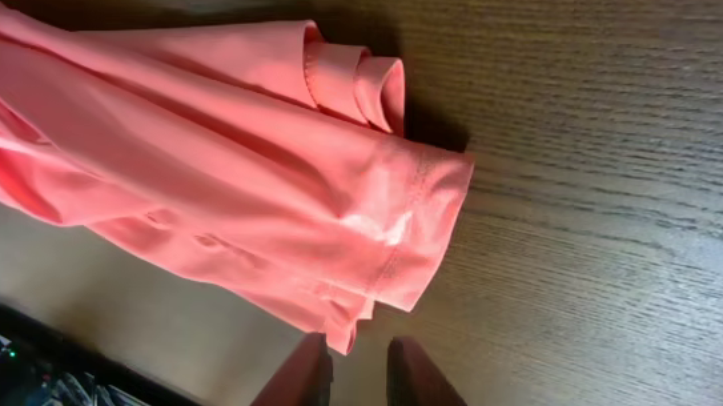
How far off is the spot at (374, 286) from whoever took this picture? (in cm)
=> 17.6cm
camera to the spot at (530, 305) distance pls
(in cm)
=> 18.5cm
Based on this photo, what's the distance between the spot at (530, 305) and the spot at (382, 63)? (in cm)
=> 12.0cm
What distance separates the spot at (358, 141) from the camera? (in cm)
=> 14.8cm
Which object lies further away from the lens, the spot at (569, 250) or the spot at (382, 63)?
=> the spot at (569, 250)
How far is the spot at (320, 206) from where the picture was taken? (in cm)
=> 16.4cm
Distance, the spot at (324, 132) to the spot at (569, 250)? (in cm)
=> 10.1cm
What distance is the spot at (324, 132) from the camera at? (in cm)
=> 15.3cm
